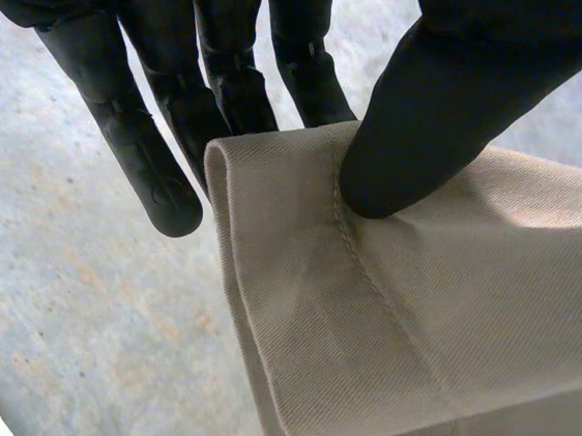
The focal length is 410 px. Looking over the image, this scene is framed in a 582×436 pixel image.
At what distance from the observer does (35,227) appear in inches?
26.52

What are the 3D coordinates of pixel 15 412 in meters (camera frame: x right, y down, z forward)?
(-0.424, 0.299, 0.607)

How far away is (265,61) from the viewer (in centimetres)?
78.7

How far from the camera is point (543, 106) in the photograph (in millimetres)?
816

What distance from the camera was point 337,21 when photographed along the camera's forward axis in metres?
0.817

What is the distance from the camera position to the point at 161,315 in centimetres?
66.0

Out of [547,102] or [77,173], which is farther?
[547,102]

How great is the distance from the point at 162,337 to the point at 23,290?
0.239 metres

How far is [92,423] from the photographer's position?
24.21 inches

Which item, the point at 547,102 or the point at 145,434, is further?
the point at 547,102

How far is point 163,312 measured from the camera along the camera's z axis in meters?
0.662

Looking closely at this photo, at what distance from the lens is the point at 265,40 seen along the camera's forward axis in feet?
2.604

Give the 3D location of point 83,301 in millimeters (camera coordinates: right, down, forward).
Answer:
(-340, 137, 653)

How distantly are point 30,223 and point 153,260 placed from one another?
0.218m

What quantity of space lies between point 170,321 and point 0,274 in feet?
0.948

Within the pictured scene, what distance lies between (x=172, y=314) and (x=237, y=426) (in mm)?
206

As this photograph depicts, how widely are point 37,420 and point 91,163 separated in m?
0.423

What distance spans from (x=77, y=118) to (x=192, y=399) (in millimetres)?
528

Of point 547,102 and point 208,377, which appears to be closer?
point 208,377

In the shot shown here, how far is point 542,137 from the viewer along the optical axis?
80.0 centimetres

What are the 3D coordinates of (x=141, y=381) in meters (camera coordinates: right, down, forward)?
(-0.238, 0.260, 0.635)
